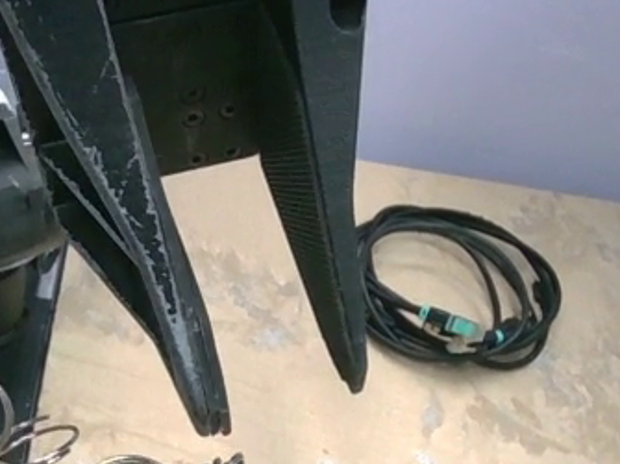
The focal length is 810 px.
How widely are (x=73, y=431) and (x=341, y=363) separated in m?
0.327

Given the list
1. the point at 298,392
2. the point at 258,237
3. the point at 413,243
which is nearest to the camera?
the point at 298,392

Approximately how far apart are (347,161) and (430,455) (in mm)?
390

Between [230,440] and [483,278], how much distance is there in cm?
27.8

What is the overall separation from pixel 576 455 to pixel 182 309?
462 mm

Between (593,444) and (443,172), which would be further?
(443,172)

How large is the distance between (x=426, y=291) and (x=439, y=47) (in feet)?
0.729

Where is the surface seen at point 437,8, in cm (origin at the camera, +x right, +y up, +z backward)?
(10.3, 18.3, -70.2)

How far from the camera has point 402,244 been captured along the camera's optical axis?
67.4cm

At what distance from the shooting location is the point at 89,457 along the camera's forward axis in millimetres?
451

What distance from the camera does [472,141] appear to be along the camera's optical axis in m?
0.784

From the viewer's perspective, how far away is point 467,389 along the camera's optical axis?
0.573m

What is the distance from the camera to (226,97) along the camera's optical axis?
0.194 meters

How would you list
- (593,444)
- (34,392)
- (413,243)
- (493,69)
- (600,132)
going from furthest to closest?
(600,132)
(493,69)
(413,243)
(593,444)
(34,392)

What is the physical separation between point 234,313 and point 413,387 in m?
0.136

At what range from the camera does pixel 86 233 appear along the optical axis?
0.655 feet

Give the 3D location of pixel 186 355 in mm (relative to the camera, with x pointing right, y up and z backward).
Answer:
(-26, -25, -162)

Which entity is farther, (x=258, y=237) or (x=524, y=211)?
(x=524, y=211)

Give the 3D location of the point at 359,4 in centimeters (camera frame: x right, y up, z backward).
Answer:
(0.9, 4.5, -16.8)

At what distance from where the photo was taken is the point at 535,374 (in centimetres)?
60.3

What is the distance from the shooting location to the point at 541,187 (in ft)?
2.715

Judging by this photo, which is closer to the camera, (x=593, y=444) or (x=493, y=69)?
(x=593, y=444)

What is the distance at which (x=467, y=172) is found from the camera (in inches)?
31.62
